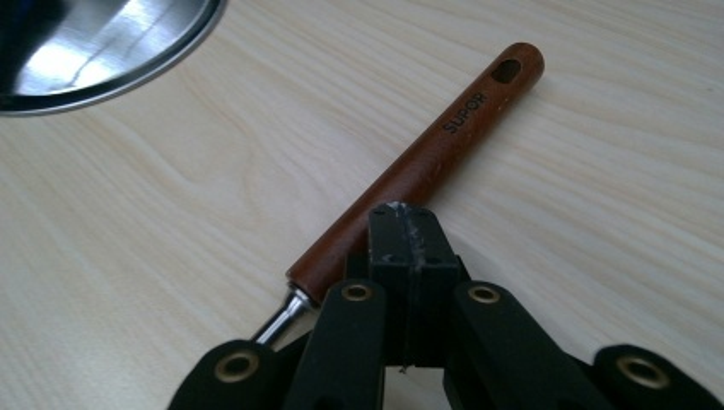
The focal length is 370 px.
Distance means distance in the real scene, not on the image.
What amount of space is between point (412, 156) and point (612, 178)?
0.074 meters

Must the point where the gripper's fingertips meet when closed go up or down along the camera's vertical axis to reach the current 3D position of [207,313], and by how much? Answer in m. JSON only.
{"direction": "down", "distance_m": 0.025}

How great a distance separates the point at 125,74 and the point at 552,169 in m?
0.183

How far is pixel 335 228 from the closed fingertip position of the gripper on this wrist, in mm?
20

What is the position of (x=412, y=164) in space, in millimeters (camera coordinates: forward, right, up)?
(112, 16, 12)

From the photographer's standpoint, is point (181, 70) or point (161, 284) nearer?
point (161, 284)

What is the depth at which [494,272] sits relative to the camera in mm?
116

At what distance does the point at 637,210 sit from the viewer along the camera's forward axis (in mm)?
123

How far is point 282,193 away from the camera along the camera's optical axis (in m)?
0.134

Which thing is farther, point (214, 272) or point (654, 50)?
point (654, 50)

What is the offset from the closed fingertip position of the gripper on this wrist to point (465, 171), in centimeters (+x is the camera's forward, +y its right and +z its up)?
(2.2, 2.9, 2.1)

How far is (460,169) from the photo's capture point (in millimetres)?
134

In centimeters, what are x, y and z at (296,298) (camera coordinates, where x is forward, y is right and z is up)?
(10.9, -1.9, -2.7)

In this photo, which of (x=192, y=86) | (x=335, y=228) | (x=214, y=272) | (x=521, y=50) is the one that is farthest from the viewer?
(x=192, y=86)

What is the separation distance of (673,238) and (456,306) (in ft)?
0.326

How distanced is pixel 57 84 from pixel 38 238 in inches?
2.97

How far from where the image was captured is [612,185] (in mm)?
128

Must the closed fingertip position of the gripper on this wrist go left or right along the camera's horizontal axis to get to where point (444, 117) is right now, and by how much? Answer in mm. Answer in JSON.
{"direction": "right", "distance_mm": 21}

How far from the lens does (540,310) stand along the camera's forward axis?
110mm

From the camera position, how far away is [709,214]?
12.1 centimetres

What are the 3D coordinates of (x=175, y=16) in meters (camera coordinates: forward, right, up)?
(0.181, -0.091, 0.093)

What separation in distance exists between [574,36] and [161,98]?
0.607 feet

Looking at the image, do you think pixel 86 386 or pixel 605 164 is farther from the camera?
pixel 605 164

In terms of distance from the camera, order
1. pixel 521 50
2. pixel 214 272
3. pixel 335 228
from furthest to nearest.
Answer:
pixel 521 50 → pixel 214 272 → pixel 335 228

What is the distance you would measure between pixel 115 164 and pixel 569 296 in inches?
6.61

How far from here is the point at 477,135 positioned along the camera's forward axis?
5.16 inches

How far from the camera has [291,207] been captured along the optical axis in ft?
0.429
